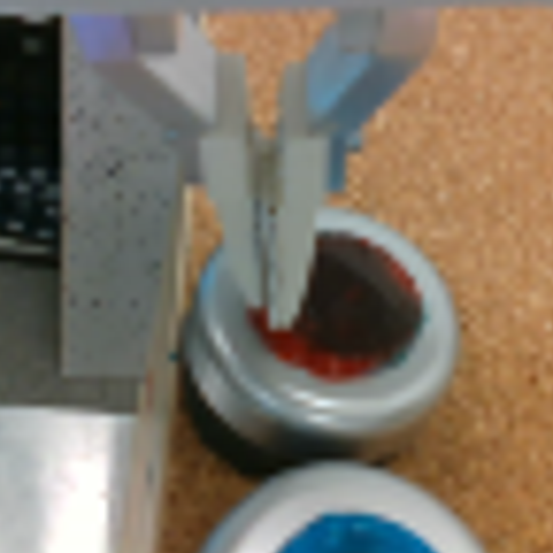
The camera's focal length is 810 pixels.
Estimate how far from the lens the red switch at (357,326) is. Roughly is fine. about 20 centimeters
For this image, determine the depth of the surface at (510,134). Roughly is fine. about 32 centimeters
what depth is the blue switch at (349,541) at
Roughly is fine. about 16 centimeters
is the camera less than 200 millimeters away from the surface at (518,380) no
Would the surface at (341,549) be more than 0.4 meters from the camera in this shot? no
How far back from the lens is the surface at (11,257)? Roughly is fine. about 158 centimeters
